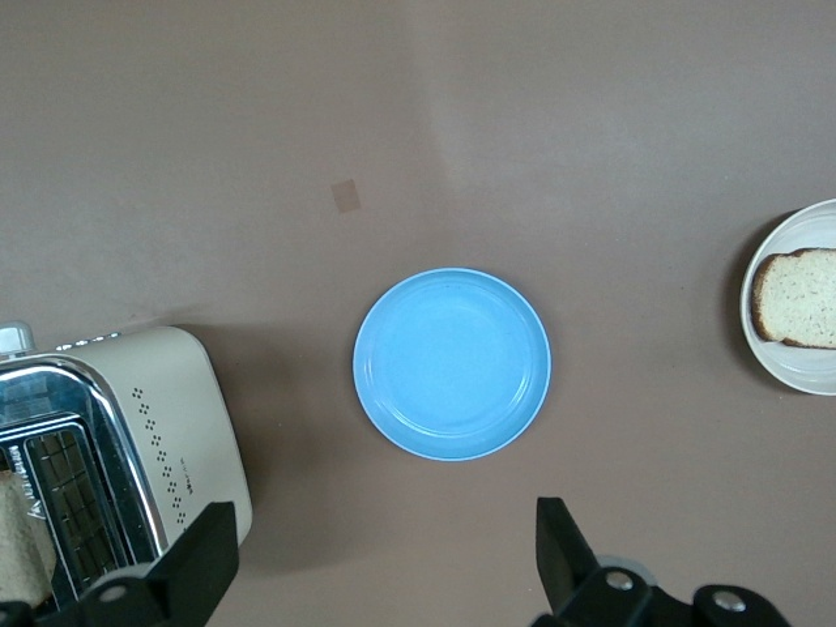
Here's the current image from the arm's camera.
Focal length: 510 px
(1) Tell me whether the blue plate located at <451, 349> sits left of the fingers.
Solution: no
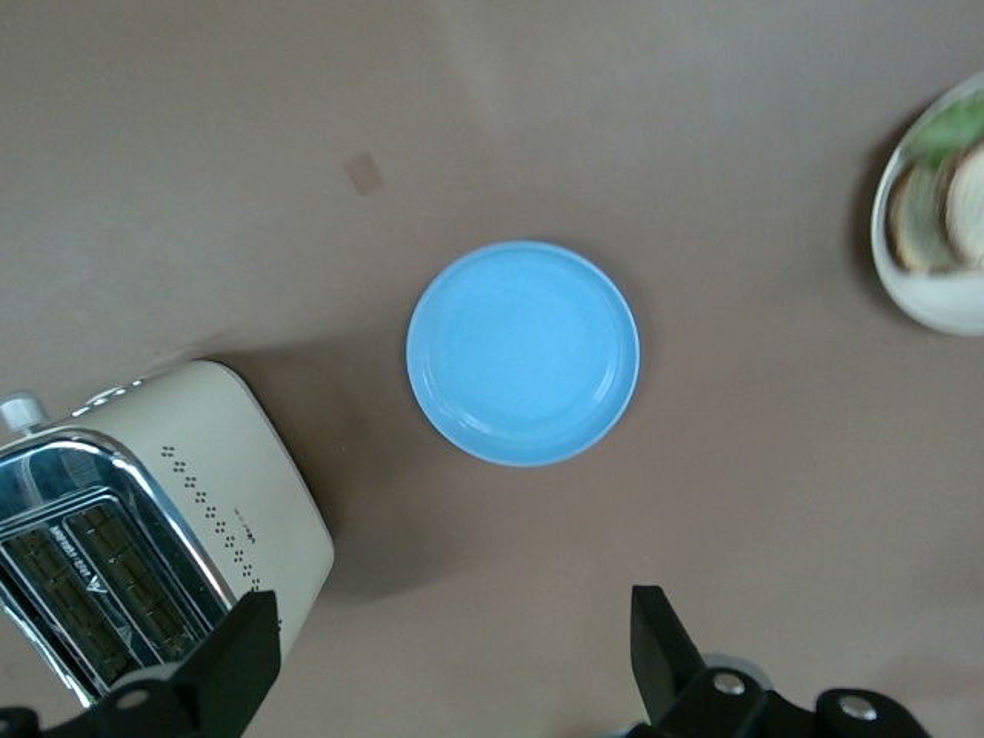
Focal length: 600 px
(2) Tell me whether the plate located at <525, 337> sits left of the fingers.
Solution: no
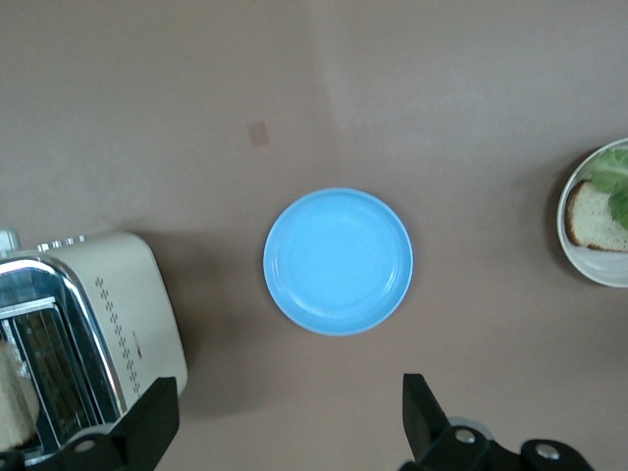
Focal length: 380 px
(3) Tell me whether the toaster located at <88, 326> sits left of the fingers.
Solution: yes
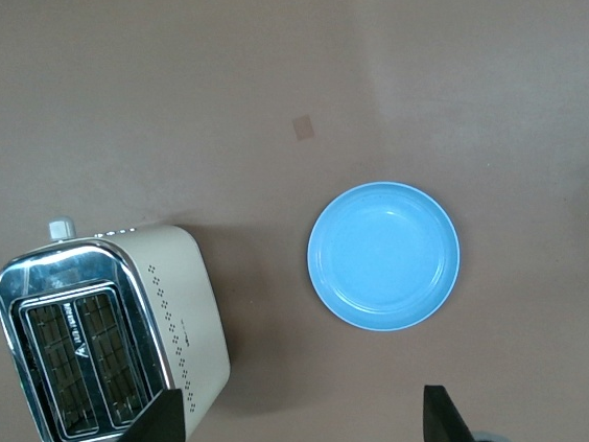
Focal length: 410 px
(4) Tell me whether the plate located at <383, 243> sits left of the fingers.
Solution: no
